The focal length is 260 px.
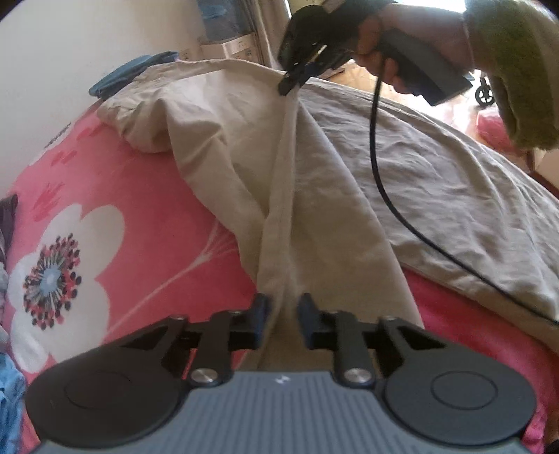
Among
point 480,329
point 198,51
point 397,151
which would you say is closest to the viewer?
point 480,329

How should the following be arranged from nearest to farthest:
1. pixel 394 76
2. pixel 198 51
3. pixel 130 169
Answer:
pixel 394 76 < pixel 130 169 < pixel 198 51

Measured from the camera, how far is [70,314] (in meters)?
0.188

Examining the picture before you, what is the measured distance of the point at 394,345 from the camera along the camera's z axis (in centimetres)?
7.3

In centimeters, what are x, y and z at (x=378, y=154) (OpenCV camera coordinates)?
(9.6, -8.4, 23.9)

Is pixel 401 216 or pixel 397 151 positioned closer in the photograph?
pixel 401 216

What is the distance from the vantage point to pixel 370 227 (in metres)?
0.175

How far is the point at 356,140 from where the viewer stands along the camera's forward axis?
0.254m

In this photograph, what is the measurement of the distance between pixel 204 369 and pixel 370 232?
14.4 cm

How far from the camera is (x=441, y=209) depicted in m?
0.199

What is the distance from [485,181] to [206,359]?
29.4 centimetres

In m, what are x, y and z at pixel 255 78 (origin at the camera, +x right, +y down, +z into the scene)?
(-0.040, -0.250, 0.350)

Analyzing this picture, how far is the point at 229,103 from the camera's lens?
1.016 feet

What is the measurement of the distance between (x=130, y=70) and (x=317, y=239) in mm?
731

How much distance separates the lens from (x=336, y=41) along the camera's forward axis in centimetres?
19.4

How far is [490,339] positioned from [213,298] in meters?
0.220

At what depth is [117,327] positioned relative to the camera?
18.3 centimetres

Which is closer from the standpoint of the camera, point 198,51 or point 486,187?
point 486,187

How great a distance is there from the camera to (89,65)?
90.7cm

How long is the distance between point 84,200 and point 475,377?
38.9 cm

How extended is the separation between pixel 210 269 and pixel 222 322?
0.116 meters

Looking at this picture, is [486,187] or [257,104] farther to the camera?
[257,104]

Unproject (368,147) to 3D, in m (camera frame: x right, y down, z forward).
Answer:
(0.090, -0.094, 0.247)
